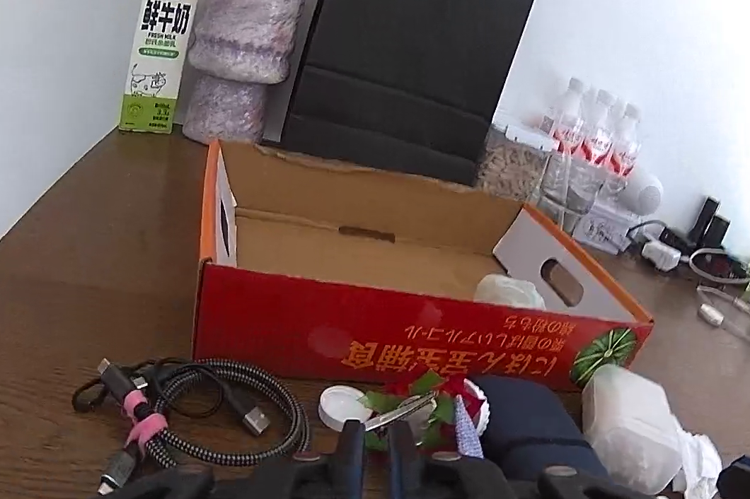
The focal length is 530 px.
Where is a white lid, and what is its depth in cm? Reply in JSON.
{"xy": [341, 404], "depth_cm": 29.1}
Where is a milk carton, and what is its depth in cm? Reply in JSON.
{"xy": [164, 25], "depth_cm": 55.1}
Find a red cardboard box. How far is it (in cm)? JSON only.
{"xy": [290, 280], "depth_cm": 26.7}
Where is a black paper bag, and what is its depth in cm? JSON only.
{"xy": [416, 28], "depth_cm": 59.6}
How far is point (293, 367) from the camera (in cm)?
30.3
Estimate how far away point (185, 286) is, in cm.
36.0
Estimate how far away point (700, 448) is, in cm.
31.8
